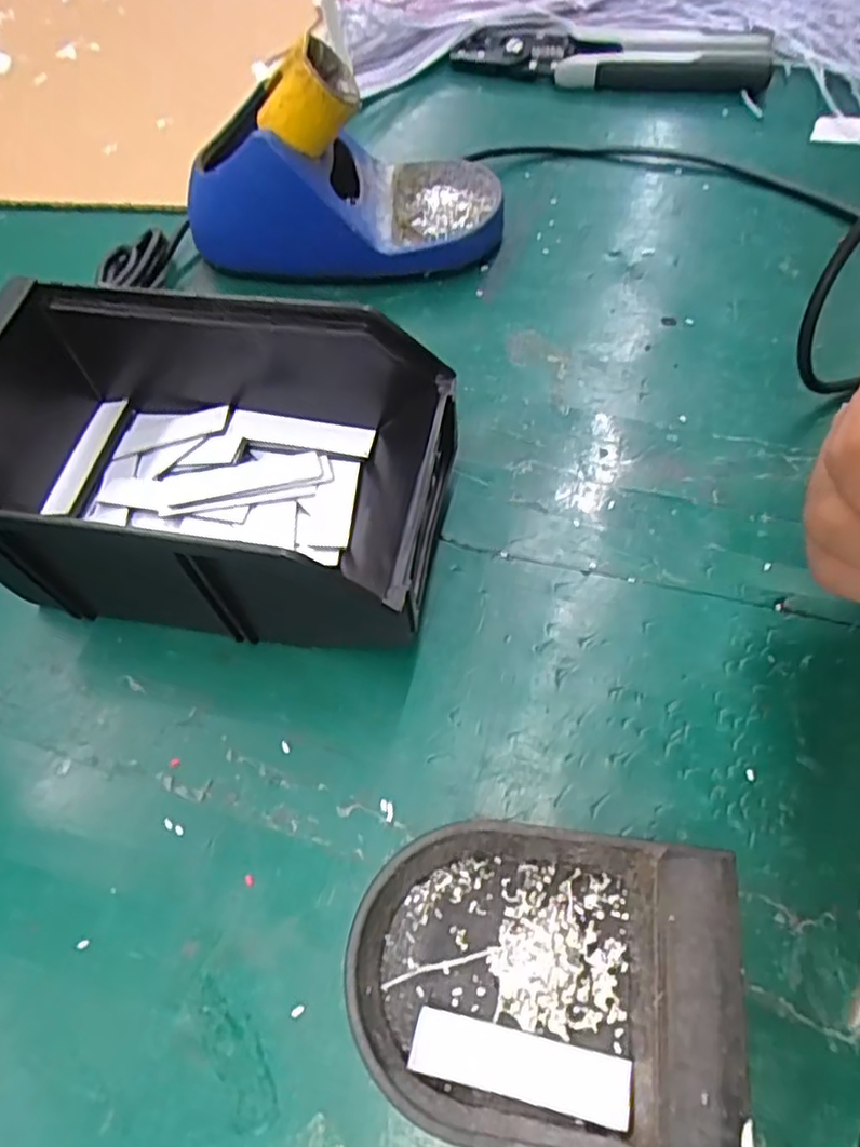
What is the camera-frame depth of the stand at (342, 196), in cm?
35.5
